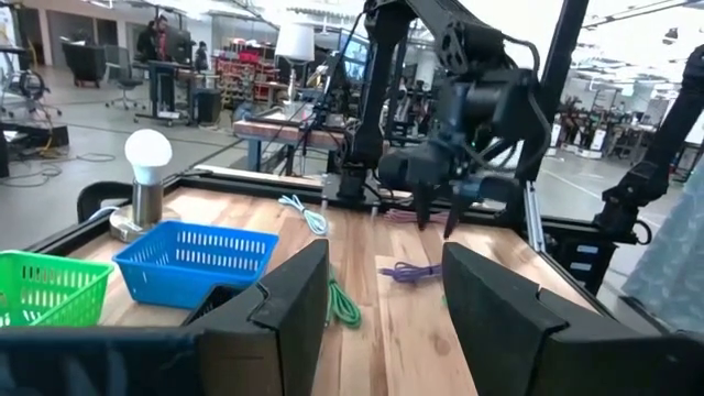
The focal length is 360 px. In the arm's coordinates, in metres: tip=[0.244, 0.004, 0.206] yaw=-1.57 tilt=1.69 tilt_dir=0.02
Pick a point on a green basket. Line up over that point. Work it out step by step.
Green basket: at (52, 286)
Where the gripper would land: below the picture
Offset right in the picture ~ -0.298 m
Offset up in the picture ~ 0.220 m
Picture right, in the arm's axes = (cos(yaw), sin(yaw)) = (cos(-1.57), sin(-1.57)) = (0.001, -1.000)
Picture up, in the arm's axes = (-sin(yaw), cos(yaw)) = (1.000, 0.001)
Move = offset right * picture right + offset up * picture up = -0.298 * (0.001, -1.000) + 0.220 * (1.000, 0.001) = (0.220, 0.298) m
Goal = tip + move = (0.244, 0.004) + (0.220, 0.298) = (0.464, 0.302) m
Distance to move = sqrt(0.220**2 + 0.298**2) = 0.370 m
Lined up before the move (within 0.02 m)? 0.370 >= 0.02, so no
